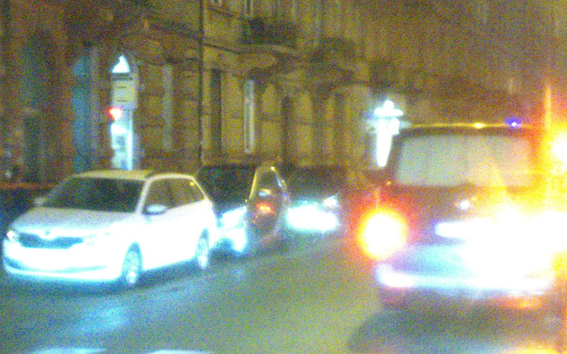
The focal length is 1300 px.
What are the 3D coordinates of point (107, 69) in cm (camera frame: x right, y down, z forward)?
(-354, -215, 2595)

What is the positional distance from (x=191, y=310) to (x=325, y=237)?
12.6 metres

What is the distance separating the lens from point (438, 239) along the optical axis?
40.2ft

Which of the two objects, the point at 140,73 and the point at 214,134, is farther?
the point at 214,134

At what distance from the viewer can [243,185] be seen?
2279 centimetres

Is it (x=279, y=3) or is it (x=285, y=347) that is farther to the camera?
(x=279, y=3)

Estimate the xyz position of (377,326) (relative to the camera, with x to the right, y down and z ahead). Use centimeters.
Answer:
(87, 138, 1206)

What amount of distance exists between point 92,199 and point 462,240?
5.85 meters

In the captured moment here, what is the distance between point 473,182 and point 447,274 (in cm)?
91

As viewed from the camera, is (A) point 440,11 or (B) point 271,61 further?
(A) point 440,11

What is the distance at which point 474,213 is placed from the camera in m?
12.2

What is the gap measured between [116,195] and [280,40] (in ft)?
59.0

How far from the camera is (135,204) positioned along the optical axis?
16.5m

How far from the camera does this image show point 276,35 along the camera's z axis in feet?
117

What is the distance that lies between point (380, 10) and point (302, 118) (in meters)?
9.68

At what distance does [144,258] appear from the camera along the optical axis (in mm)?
16419

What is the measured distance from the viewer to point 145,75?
25.9 metres

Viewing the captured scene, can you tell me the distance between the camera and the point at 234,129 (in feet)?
109

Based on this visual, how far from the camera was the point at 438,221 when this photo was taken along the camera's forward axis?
12.3m

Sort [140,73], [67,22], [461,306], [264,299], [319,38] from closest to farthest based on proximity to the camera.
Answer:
[461,306]
[264,299]
[67,22]
[140,73]
[319,38]

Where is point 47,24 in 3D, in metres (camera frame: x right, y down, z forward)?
(-4.23, -2.72, 23.15)

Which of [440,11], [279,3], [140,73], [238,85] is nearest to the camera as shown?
[140,73]

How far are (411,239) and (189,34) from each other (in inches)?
726
